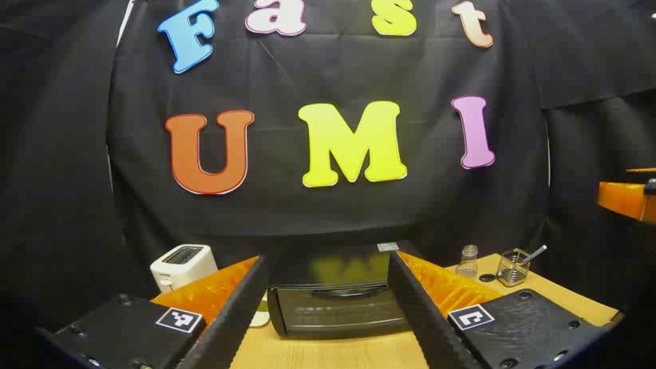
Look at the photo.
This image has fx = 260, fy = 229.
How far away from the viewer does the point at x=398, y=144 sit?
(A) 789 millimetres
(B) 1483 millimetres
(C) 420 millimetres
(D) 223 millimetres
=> A
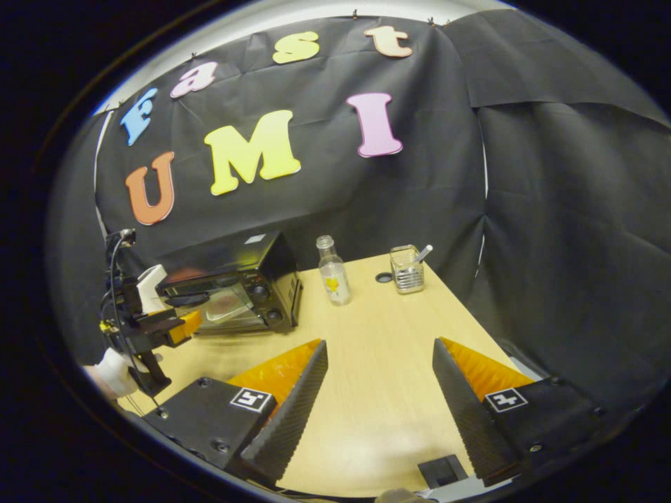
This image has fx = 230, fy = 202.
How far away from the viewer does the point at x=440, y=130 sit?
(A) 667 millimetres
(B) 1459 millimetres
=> A
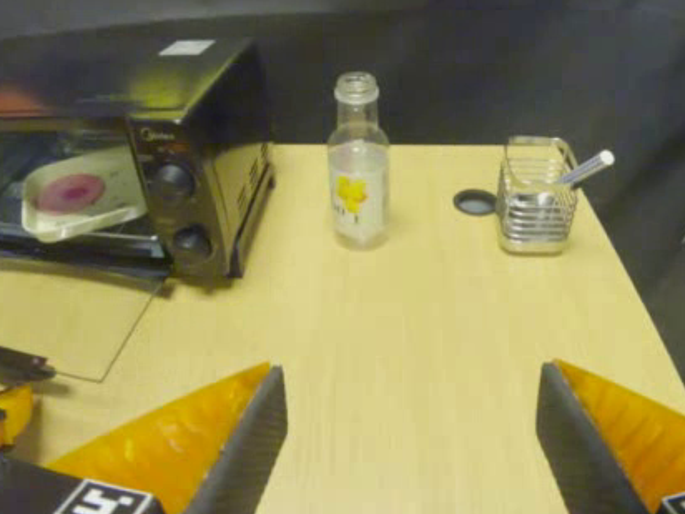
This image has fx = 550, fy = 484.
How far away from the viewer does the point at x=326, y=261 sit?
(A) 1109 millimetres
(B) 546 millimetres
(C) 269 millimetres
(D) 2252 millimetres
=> B
